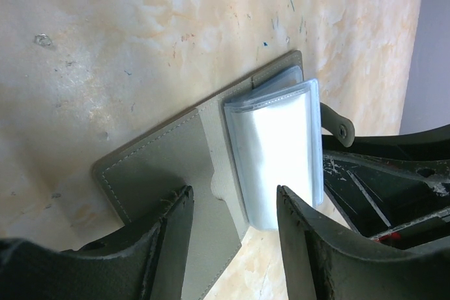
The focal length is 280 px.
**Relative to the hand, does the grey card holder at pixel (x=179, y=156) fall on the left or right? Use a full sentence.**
The side of the gripper that the grey card holder at pixel (x=179, y=156) is on is the left.

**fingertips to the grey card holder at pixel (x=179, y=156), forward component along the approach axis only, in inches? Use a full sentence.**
To be level with the grey card holder at pixel (x=179, y=156), the gripper must still advance 0.5 in.

